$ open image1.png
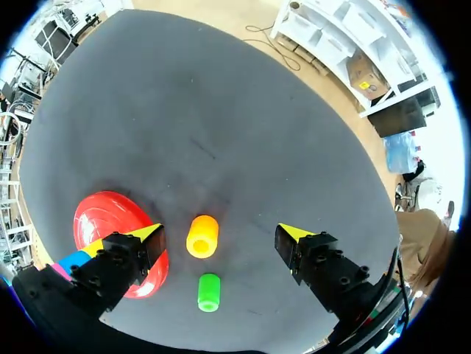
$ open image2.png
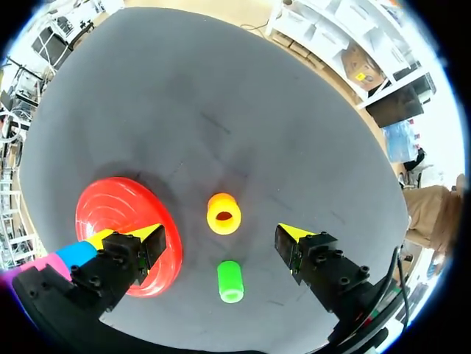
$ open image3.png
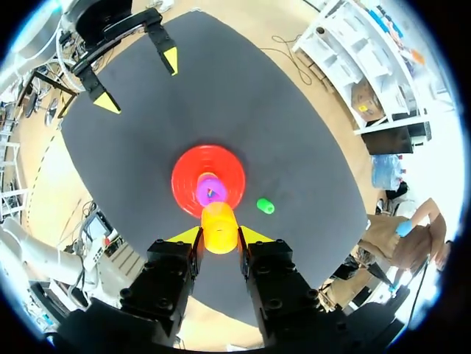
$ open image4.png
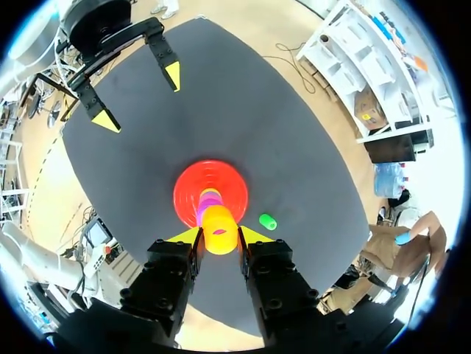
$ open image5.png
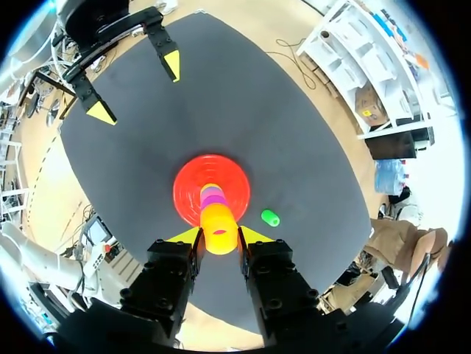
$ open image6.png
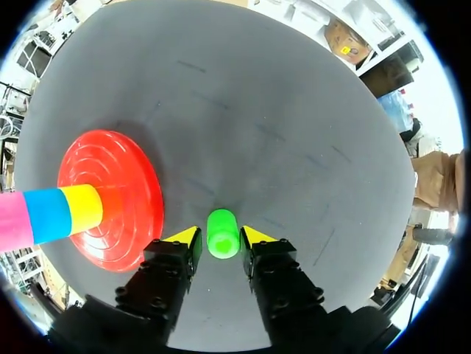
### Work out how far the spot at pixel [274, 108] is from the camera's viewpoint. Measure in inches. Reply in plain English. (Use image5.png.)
The estimated depth of the spot at pixel [274, 108] from the camera is 14.4 in.

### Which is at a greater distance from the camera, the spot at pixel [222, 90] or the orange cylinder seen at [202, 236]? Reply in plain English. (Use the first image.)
Measured from the camera, the farther of the spot at pixel [222, 90] and the orange cylinder seen at [202, 236] is the spot at pixel [222, 90].

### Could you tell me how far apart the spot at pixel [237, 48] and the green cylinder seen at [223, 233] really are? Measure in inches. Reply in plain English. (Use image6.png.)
Straight-line distance, the spot at pixel [237, 48] to the green cylinder seen at [223, 233]: 8.3 in.

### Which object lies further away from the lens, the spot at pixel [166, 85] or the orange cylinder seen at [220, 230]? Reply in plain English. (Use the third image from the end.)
Given the spot at pixel [166, 85] and the orange cylinder seen at [220, 230], the farther one from the lens is the spot at pixel [166, 85].

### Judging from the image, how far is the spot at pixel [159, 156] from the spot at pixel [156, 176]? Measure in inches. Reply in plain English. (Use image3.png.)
A straight line from the spot at pixel [159, 156] to the spot at pixel [156, 176] would be 1.9 in long.

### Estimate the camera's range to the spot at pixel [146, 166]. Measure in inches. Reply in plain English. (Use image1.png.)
Along the camera's viewing axis, the spot at pixel [146, 166] is 7.0 in out.

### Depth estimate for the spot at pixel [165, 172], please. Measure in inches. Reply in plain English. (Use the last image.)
The spot at pixel [165, 172] sits 5.9 in from the camera.

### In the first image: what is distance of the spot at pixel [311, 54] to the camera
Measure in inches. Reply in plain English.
The depth of the spot at pixel [311, 54] is 35.1 in.

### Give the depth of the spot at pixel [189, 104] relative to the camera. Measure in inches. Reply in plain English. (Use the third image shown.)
The z-distance from the camera to the spot at pixel [189, 104] is 14.0 in.

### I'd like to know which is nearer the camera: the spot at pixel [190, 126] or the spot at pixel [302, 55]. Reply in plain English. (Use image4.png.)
Between the spot at pixel [190, 126] and the spot at pixel [302, 55], the one closer to the camera is the spot at pixel [190, 126].

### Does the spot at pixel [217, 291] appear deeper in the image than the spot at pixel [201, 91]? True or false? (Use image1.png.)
false

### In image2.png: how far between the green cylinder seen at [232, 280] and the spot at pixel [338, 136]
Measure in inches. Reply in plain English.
The green cylinder seen at [232, 280] and the spot at pixel [338, 136] sit about 9.4 in from each other.

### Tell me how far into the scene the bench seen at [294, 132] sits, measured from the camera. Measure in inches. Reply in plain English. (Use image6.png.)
The scene depth at the bench seen at [294, 132] is 6.3 in.

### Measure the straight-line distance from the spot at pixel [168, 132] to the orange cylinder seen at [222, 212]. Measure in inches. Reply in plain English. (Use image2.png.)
The spot at pixel [168, 132] and the orange cylinder seen at [222, 212] are 4.5 in apart.

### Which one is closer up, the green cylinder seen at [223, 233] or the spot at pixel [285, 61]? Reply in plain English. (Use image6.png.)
In the depth comparison of the green cylinder seen at [223, 233] and the spot at pixel [285, 61], the closer one is the green cylinder seen at [223, 233].

